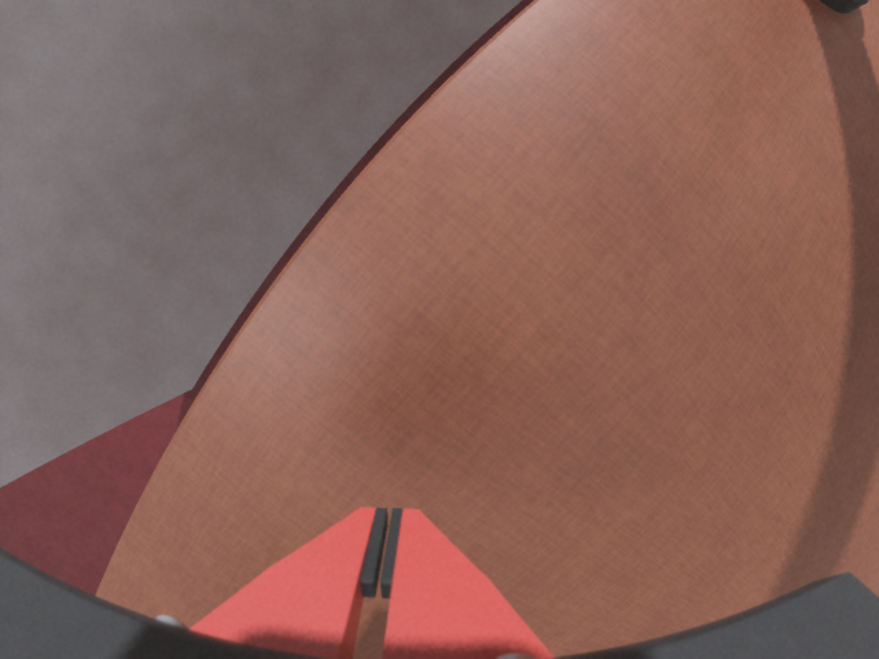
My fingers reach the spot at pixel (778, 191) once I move 15.5 centimetres right, 9.0 centimetres up and 6.1 centimetres forward.
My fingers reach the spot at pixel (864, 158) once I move 23.7 centimetres right, 12.3 centimetres up and 6.3 centimetres forward.
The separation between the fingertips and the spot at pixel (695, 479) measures 13.4 centimetres.
